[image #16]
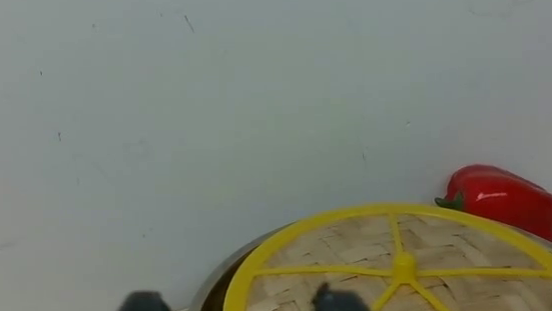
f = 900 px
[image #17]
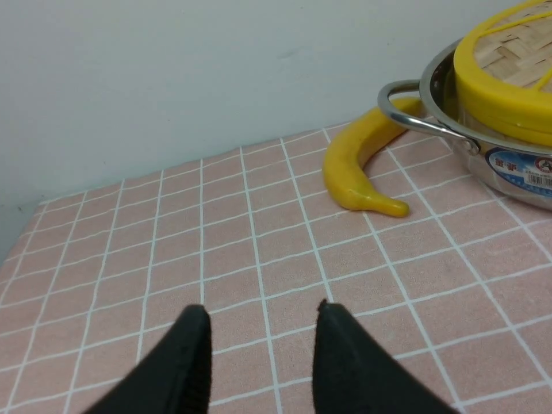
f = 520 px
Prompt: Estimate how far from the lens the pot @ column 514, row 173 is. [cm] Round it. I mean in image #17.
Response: Around 35 cm

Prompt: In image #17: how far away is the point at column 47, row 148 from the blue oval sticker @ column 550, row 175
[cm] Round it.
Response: Around 49 cm

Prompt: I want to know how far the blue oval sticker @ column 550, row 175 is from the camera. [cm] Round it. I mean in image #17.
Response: Around 33 cm

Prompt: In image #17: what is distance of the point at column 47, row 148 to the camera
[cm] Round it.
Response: Around 57 cm

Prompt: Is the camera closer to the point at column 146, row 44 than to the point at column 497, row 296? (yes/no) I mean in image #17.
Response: No

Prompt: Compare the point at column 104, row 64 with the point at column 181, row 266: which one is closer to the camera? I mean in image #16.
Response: The point at column 104, row 64

